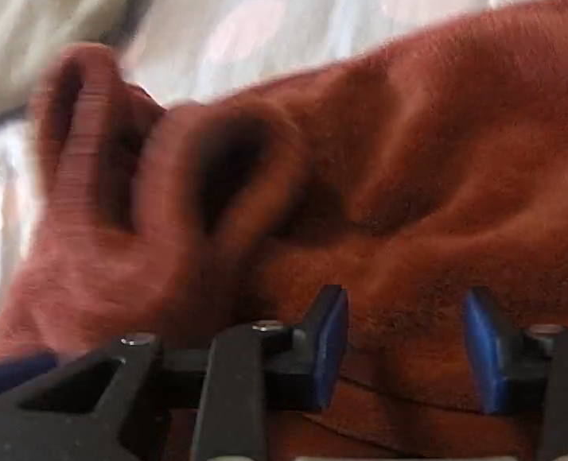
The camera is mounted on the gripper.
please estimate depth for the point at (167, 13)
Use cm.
53.5 centimeters
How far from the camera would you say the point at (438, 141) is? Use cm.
21.4 centimeters
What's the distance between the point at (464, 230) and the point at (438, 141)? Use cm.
3.7 centimeters
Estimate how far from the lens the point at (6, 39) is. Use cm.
56.5 centimeters
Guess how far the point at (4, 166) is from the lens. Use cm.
53.7 centimeters
